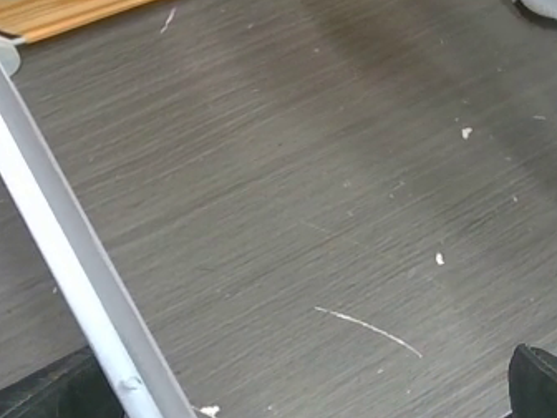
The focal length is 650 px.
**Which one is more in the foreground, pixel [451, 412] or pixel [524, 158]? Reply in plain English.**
pixel [451, 412]

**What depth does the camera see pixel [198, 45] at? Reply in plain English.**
Somewhere near 50.4 cm.

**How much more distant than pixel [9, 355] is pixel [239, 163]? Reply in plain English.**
It's 6.4 cm farther away.

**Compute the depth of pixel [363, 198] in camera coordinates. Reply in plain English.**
About 46.6 cm.

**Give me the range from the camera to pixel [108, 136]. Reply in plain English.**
That's 46.9 cm.

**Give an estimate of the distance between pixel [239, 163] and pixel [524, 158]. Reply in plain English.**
Looks like 21.6 cm.

